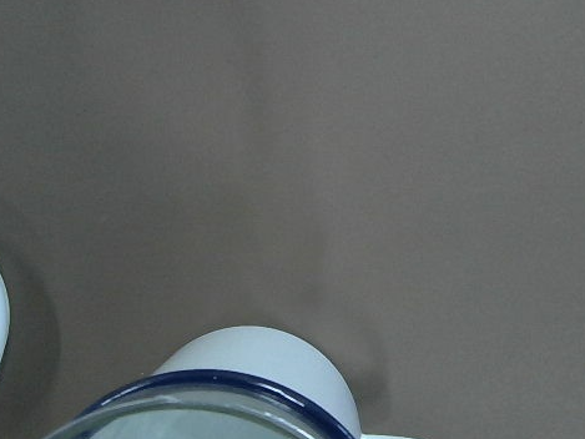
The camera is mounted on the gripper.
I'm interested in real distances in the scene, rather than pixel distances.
how far away is the point at [23, 192] from the point at [324, 160]
Spell it out.

Fourteen centimetres

How much distance separates the camera from the point at [541, 349]? Spell it out.

Twenty-five centimetres

How much is the distance from the point at [549, 349] to the point at [499, 130]? Spell it out.

Ten centimetres

Let me know the depth of the point at [23, 192]. Spell it out.

Twenty-seven centimetres

Find the distance between the point at [122, 291] and the camera. Spell it out.

Twenty-seven centimetres

How far is the point at [324, 160] from where the picture was taken? Spell it out.

Twenty-six centimetres

Distance of the point at [549, 349] from the lens? Spell it out.

Twenty-five centimetres

Range to the point at [499, 130]? Spell it out.

Twenty-five centimetres

